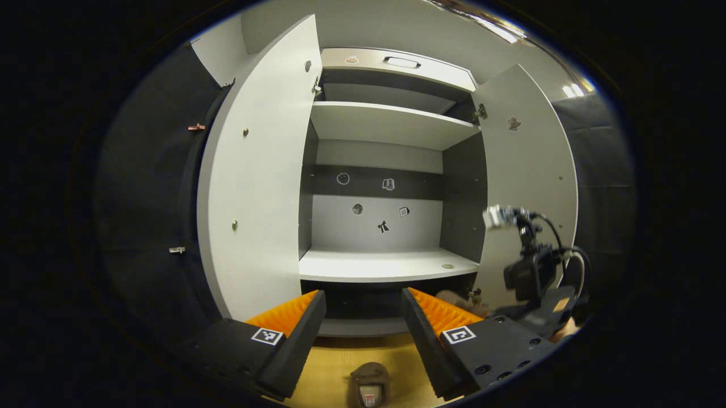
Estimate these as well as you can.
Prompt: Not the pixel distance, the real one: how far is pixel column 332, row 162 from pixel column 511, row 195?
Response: I'd say 56.7 cm.

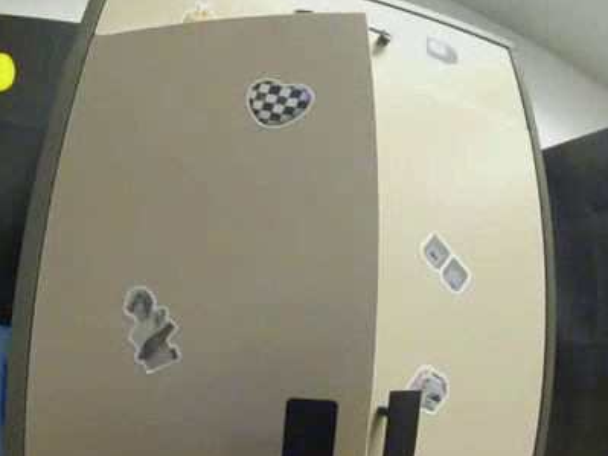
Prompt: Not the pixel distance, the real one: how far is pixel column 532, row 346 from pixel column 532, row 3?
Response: I'd say 227.0 cm.

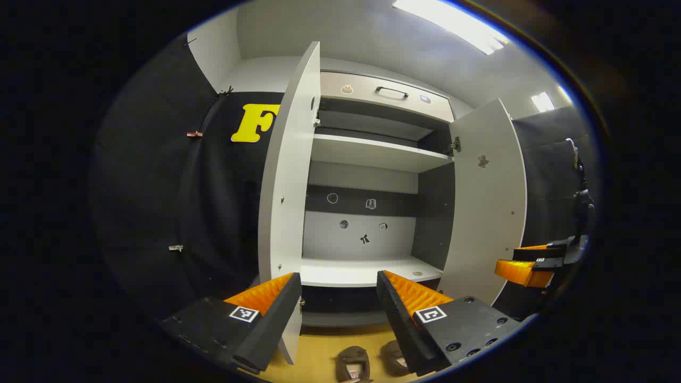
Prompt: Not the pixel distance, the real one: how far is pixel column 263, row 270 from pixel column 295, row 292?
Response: I'd say 5.1 cm.

